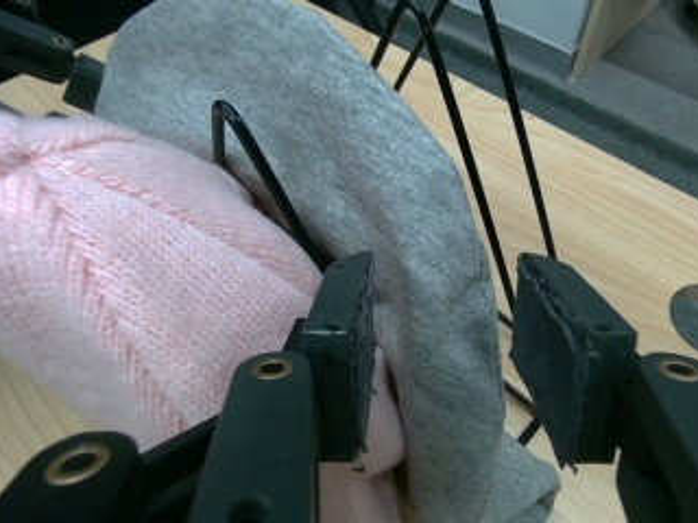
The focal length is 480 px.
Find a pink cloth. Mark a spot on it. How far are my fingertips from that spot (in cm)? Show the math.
Where the fingertips would meet: pixel (442, 288), depth ≈ 11.2 cm
Pink cloth: pixel (127, 280), depth ≈ 7.7 cm
Forward = object depth − fingertip depth = 7.7 − 11.2 = -3.5 cm
Right of the fingertips ≈ -5.4 cm
Down from the fingertips ≈ -0.3 cm
Distance = √(forward² + right² + down²) = √((-3.5)² + (-5.4)² + (-0.3)²) = 6.4 cm
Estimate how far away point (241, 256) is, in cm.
9.7
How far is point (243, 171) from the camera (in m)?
0.141
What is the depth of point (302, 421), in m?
0.057
